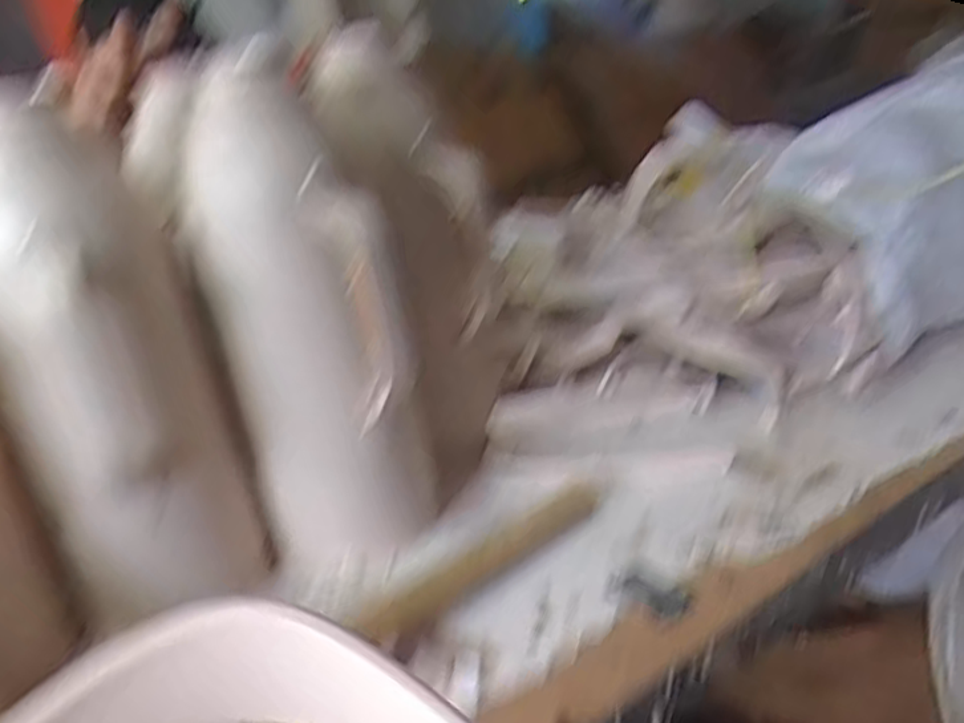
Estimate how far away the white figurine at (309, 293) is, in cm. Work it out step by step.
Opposite edges: (225, 59), (372, 573)
True span ≈ 36.9 cm
Span in the image = √((372 − 225)² + (573 − 59)²) = 535 px
Focal length ≈ 850 px
Depth = focal length × true span / span in the image = 850 × 36.9 / 535 = 58.6 cm
